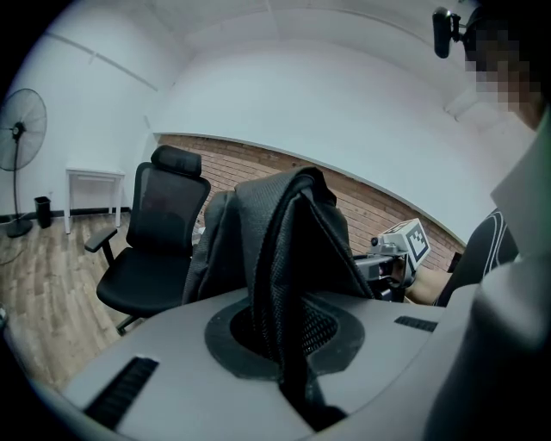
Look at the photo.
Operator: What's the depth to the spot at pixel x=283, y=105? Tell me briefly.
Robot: Roughly 892 mm.
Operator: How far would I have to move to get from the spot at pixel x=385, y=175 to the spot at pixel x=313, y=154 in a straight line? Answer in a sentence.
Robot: That's roughly 578 mm.
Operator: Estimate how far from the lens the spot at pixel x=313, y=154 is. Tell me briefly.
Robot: About 906 mm.
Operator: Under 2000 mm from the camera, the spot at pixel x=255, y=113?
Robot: Yes.
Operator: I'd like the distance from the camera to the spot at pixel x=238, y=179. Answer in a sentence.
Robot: It's roughly 1207 mm from the lens.
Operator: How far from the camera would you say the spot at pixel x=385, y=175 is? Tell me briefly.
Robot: Roughly 789 mm.
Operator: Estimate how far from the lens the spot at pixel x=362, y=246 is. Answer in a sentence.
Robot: I'd estimate 989 mm.
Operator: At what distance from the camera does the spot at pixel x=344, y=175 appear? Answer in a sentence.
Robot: I'd estimate 981 mm.
